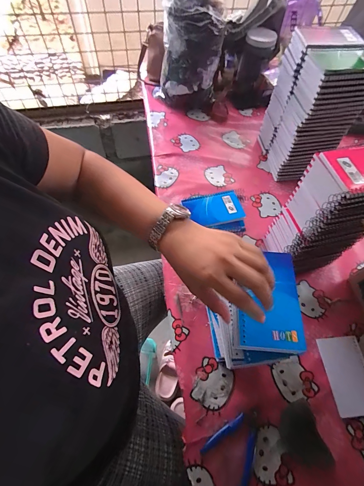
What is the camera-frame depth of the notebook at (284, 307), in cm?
34.1
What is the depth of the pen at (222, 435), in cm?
44.3
